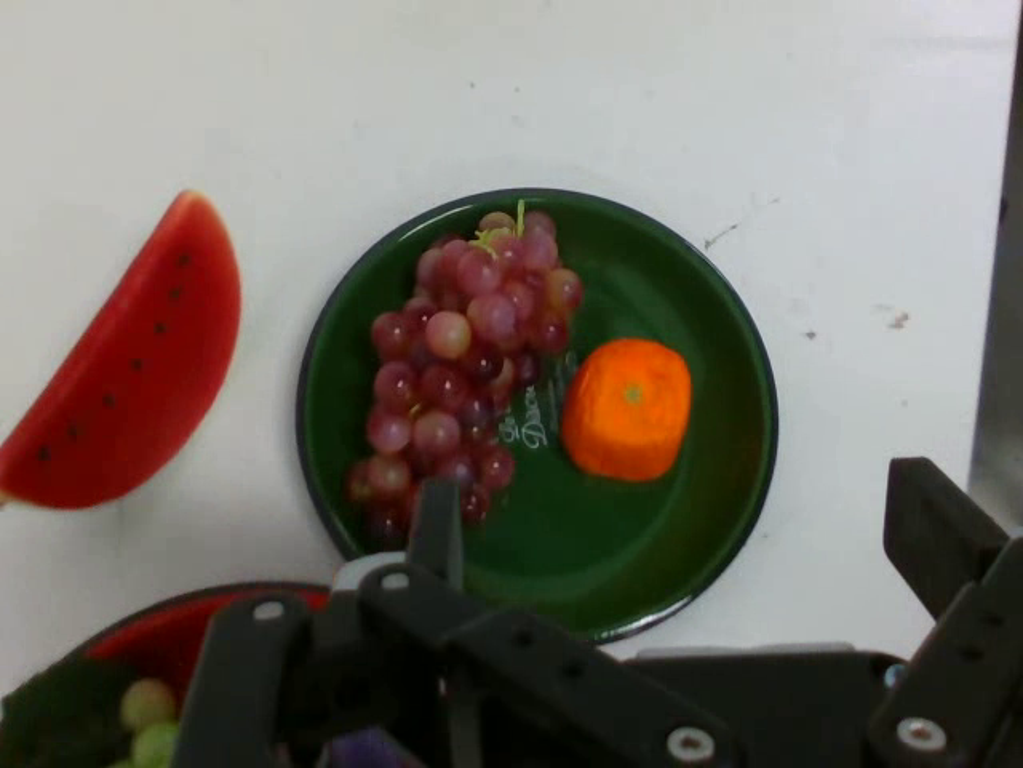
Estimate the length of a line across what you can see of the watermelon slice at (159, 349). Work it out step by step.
Physical size ~ 14.0 cm
Opposite edges: (49, 507), (232, 247)
Apparent size = sqrt((232 - 49)**2 + (507 - 247)**2) = 318 px
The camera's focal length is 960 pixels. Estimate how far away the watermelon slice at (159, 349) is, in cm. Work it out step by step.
Depth = focal length * physical size / apparent size = 960 * 14.0 / 318 = 42.3 cm
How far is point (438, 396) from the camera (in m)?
0.416
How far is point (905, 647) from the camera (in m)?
0.450
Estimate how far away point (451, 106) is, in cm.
54.2
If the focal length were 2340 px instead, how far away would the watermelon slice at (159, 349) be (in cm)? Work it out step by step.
Depth = focal length * physical size / apparent size = 2340 * 14.0 / 318 = 103.0 cm
